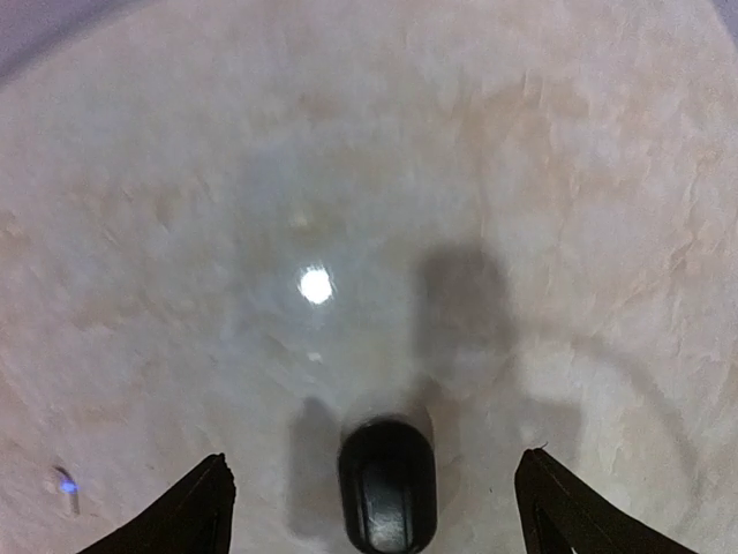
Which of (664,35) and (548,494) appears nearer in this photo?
(548,494)

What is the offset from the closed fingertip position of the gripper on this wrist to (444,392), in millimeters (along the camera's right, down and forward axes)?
(30, -3, 67)

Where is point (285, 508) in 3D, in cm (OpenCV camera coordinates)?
(-4.0, 10.8, 15.9)

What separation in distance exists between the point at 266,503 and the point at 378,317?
103mm

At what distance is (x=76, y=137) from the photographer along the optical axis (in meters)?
0.169

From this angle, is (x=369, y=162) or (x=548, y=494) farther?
(x=369, y=162)

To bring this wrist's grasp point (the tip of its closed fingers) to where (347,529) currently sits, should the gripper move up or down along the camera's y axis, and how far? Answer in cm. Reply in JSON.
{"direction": "down", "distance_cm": 5.4}

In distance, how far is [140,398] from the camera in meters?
0.162

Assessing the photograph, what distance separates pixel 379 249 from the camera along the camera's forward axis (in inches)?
6.42

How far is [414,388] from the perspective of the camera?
0.526ft

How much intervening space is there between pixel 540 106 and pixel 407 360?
133 millimetres

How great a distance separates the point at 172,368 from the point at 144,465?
0.190 ft

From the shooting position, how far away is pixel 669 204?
161mm

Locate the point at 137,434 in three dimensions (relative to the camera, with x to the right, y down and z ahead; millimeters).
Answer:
(-116, 79, 161)

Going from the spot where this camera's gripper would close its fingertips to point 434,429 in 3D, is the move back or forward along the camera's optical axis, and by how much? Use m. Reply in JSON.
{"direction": "forward", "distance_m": 0.066}

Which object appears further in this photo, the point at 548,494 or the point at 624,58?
the point at 624,58

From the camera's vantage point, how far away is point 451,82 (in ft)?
0.544

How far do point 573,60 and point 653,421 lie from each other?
192 mm

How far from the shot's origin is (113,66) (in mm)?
170

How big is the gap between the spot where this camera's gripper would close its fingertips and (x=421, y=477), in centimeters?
5.7

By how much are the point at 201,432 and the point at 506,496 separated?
0.478 ft

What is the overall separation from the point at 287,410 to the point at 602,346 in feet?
0.478

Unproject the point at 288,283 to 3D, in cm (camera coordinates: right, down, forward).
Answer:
(-3.4, 0.3, 16.3)

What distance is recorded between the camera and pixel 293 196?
0.165m

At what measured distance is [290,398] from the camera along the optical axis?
161mm
